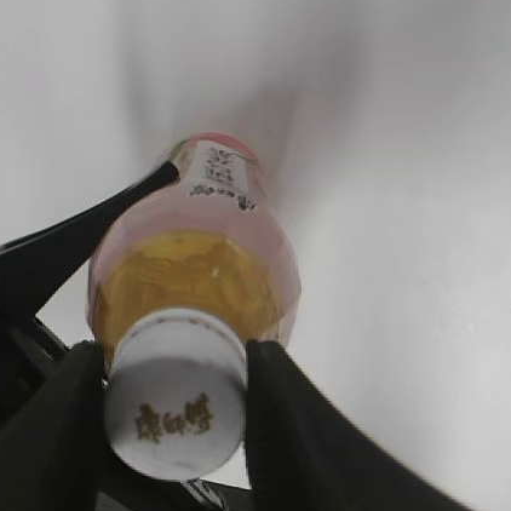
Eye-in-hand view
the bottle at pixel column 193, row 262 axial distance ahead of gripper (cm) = 2
